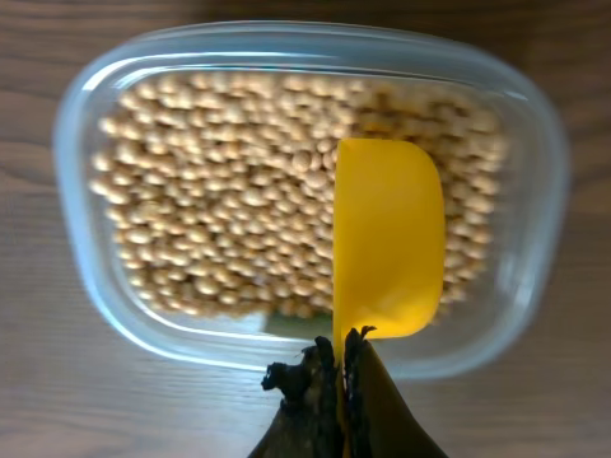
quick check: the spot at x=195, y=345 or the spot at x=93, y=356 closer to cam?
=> That would be the spot at x=195, y=345.
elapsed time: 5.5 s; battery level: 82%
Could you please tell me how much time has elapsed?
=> 5.5 seconds
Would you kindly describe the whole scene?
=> A clear, rounded rectangular container filled with small tan beans sits on a brown, wood-grained surface. A dark gripper reaches in from the bottom edge, holding a yellow scoop-like tool above the beans.
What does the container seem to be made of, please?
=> It seems to be made of clear plastic.
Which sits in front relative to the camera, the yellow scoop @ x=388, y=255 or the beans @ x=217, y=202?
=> The yellow scoop, I think.
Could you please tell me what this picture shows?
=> A gripper holds a yellow tool over a clear container of small, round, tan beans.
